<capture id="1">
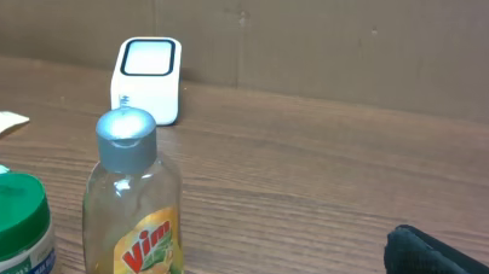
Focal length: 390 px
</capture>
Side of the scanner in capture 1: left.
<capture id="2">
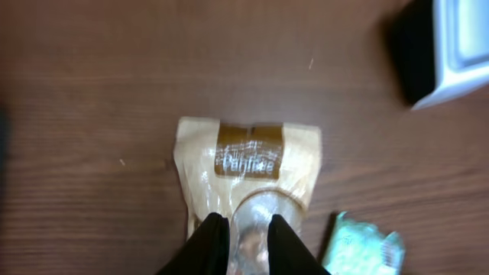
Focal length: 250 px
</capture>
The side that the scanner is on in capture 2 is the right.
